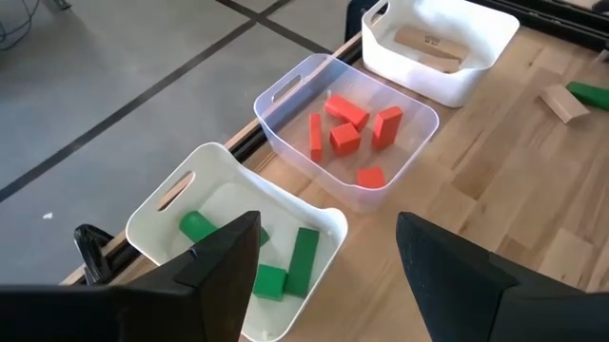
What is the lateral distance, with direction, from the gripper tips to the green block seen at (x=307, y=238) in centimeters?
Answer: Probably 1.0 cm left.
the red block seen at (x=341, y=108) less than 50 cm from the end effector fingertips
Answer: Yes.
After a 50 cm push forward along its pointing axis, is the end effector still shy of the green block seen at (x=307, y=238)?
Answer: No.
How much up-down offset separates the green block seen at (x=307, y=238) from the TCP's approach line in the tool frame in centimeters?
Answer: Moving 13.6 cm down aligns it.
